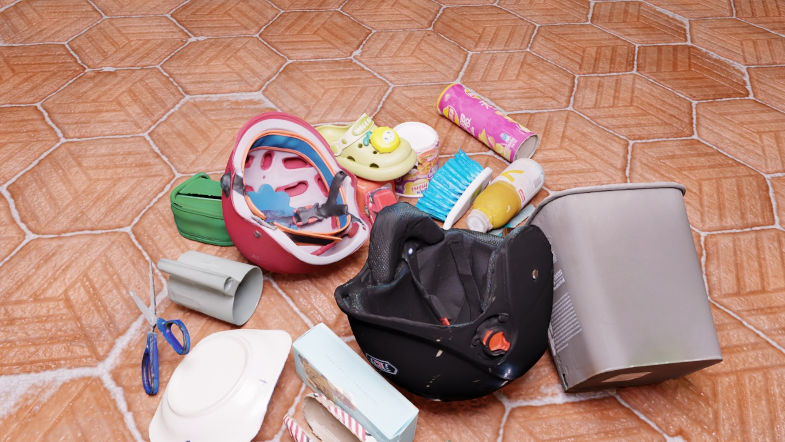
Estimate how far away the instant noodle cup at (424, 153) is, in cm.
98.9
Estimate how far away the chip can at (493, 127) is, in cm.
109.3
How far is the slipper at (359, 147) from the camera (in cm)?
89.7
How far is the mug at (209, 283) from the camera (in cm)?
76.4
